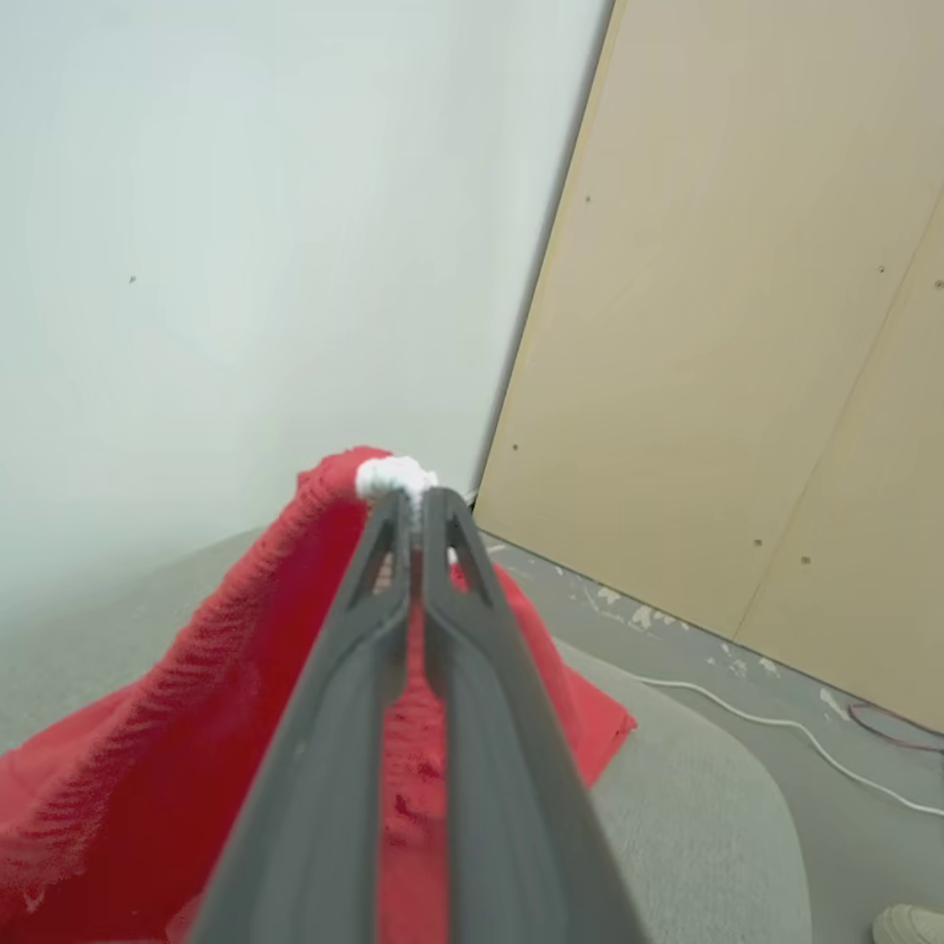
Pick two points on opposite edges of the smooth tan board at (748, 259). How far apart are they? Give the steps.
Actual span: about 54.8 cm
Endpoints: (568, 184), (883, 316)
Span in pixels = sqrt((883 - 568)^2 + (316 - 184)^2) = 342 px
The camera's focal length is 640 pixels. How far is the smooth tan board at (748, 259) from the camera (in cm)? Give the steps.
Depth = focal length * actual span / span in pixels = 640 * 54.8 / 342 = 102.5 cm
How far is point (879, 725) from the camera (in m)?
1.066
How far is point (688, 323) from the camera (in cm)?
111.3
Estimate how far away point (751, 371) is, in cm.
107.8
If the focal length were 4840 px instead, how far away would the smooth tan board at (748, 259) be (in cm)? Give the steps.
Depth = focal length * actual span / span in pixels = 4840 * 54.8 / 342 = 775.5 cm
